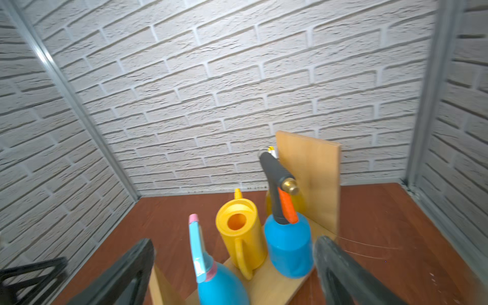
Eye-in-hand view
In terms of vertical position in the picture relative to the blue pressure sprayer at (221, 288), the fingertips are further up.
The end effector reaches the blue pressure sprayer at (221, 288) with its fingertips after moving 1 inch left, 9 inches down and 3 inches forward.
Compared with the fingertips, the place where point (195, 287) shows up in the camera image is lower.
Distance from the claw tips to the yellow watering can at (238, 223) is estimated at 12 inches.
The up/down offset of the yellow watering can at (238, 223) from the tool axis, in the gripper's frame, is 9 inches down.
